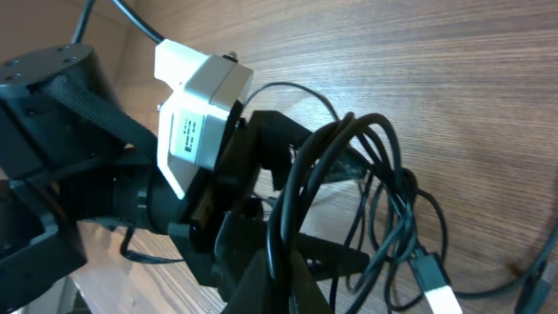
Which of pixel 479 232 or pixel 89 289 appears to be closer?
pixel 479 232

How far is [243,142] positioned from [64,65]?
10.6 cm

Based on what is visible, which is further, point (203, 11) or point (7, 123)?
point (203, 11)

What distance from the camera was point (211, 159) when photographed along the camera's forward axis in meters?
0.141

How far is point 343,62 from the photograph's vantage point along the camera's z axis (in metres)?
0.330

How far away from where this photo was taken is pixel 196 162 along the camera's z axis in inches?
5.67

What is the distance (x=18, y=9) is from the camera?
0.661 metres

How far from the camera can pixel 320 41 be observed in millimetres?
356

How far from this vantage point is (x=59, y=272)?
19.1 cm

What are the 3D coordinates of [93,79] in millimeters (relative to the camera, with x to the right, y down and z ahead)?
(-103, -43, 169)

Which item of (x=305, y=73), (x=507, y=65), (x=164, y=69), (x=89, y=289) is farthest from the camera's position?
(x=89, y=289)

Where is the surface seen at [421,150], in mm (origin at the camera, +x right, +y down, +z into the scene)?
(122, -5, 261)

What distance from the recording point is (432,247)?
245 mm

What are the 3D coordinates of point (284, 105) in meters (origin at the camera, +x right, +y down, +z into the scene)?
(0.007, -0.064, 0.379)

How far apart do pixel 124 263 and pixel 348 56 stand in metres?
0.573

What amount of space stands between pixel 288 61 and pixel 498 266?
29.8cm

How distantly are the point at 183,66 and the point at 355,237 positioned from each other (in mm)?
220

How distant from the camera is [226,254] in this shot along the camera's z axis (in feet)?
0.481

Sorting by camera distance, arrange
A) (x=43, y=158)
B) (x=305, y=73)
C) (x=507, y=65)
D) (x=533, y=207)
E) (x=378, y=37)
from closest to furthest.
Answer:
(x=43, y=158) < (x=533, y=207) < (x=507, y=65) < (x=378, y=37) < (x=305, y=73)

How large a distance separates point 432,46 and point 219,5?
1.255ft

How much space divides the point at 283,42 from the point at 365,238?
0.261m

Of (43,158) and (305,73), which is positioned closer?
(43,158)

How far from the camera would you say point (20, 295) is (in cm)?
18.3
